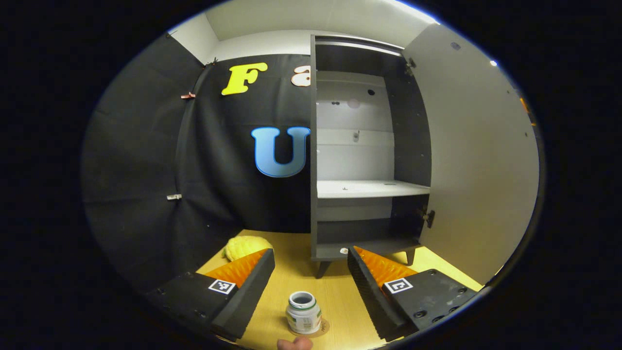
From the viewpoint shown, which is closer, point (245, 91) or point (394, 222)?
point (394, 222)

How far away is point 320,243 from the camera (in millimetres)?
446

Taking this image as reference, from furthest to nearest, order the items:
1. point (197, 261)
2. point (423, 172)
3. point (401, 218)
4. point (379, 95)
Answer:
1. point (197, 261)
2. point (379, 95)
3. point (401, 218)
4. point (423, 172)

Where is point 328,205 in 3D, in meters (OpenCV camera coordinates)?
(0.079, 0.135, 0.623)

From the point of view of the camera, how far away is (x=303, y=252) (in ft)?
1.94

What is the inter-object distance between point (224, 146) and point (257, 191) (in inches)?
13.82

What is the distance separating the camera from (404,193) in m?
0.35

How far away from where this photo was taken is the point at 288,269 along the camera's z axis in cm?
47.1

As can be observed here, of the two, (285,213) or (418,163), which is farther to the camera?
(285,213)

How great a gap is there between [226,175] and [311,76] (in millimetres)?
702

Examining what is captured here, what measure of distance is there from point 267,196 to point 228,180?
244 mm

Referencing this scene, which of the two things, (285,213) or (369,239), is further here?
(285,213)

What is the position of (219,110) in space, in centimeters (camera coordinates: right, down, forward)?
(-54.2, -45.5, 74.8)

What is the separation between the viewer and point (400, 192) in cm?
35.3

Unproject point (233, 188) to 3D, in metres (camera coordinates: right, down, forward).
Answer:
(-0.415, 0.075, 0.781)

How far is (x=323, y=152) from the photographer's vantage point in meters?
0.63

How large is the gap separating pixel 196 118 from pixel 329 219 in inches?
39.98

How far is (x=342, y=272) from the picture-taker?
0.43 m

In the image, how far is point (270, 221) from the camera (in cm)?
80.8

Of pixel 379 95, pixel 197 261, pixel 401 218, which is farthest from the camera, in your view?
pixel 197 261

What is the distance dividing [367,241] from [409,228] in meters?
0.18

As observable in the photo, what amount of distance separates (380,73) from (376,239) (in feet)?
2.78

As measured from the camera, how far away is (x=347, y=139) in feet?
2.06
